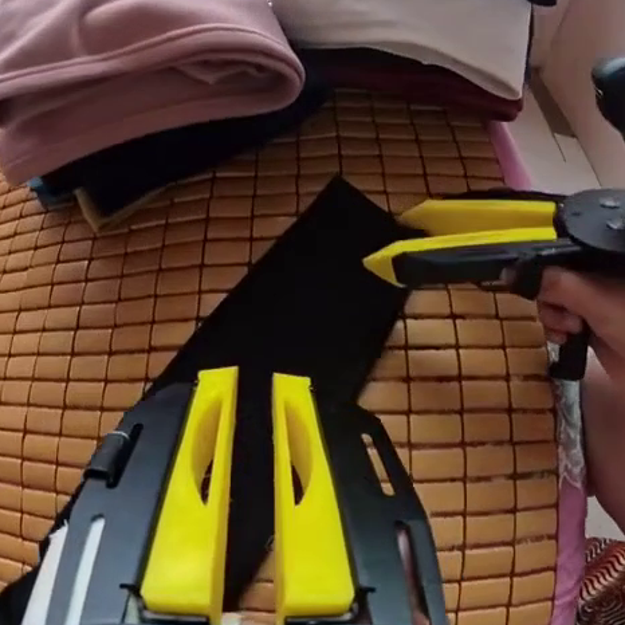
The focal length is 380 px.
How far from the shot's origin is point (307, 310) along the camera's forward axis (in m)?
0.363

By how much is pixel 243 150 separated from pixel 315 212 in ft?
0.405

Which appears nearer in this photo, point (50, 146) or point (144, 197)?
point (50, 146)

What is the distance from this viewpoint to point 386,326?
1.165ft

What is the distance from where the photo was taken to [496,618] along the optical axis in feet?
0.814

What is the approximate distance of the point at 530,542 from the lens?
0.276 metres

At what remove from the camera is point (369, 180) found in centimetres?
42.9

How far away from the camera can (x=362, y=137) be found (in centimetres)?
45.8

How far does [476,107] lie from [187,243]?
0.400 m

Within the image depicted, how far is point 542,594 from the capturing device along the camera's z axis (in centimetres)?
25.5

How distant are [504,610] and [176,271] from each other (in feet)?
1.535

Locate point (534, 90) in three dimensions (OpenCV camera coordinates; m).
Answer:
(1.123, -1.125, 1.574)

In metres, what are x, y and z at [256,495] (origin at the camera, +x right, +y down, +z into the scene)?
(-0.045, 0.154, 0.293)

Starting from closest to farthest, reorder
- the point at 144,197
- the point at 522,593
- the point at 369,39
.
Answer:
the point at 522,593, the point at 369,39, the point at 144,197

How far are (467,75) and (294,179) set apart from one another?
225 millimetres

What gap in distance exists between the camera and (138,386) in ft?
1.106

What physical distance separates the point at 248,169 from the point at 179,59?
17.7cm

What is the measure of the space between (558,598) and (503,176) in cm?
46.9

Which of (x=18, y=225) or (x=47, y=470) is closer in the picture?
(x=47, y=470)

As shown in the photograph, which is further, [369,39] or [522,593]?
[369,39]

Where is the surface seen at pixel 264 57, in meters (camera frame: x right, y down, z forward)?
(-0.032, -0.215, 0.280)

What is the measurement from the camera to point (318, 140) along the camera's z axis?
458mm

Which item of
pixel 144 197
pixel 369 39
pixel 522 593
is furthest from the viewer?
pixel 144 197
